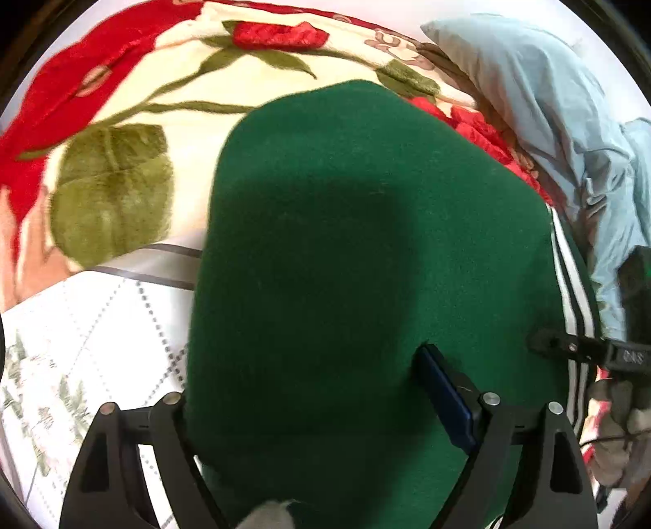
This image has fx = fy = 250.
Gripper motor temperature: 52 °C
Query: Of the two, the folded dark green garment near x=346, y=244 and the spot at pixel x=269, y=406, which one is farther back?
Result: folded dark green garment near x=346, y=244
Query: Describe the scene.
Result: A dark green piece of fabric with white stripes along one side lies in front of the black gripper. Around it are a cream, red and green floral textile, a white patterned fabric and a crumpled light blue cloth. More black robotic hardware is visible at the right edge.
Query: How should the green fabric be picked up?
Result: Pinch it gently at an edge and lift slowly, supporting it so it keeps its shape.
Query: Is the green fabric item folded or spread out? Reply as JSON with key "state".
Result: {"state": "folded"}
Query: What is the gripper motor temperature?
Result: The gripper motor temperature is 52 °C.
